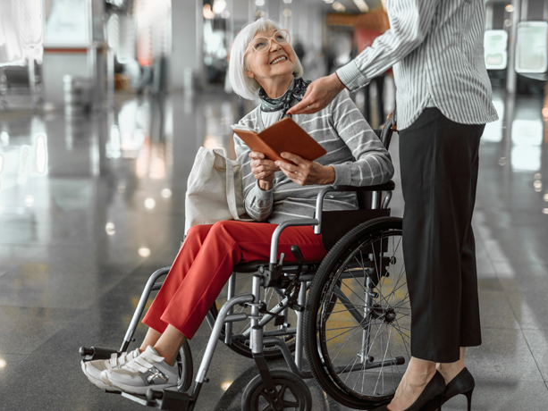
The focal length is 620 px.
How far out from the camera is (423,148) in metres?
1.60

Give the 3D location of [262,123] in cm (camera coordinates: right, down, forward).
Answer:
(-4, -28, 211)

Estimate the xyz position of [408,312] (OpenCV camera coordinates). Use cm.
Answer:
(54, 43, 250)

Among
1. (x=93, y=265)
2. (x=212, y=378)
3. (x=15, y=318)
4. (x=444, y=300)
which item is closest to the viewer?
(x=444, y=300)

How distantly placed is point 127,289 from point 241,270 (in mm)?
1399

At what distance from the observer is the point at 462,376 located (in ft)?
5.94

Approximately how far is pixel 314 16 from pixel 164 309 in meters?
47.4

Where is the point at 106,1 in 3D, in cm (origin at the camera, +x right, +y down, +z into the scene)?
(-463, -566, 1726)

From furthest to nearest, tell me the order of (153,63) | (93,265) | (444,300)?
(153,63) → (93,265) → (444,300)

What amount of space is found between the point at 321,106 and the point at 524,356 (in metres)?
1.35

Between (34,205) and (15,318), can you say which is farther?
(34,205)

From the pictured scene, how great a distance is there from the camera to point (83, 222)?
171 inches

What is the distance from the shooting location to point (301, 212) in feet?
6.60

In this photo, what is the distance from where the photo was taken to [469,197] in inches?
66.0

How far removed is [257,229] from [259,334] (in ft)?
1.04

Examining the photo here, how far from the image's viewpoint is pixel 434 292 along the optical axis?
1.67 metres

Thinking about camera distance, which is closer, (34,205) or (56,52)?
(34,205)

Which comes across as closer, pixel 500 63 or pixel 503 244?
pixel 503 244

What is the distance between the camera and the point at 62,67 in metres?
14.0

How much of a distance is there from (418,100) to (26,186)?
4.70m

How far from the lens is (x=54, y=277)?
127 inches

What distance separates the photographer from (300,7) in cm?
4140

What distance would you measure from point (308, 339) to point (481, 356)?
0.94 metres
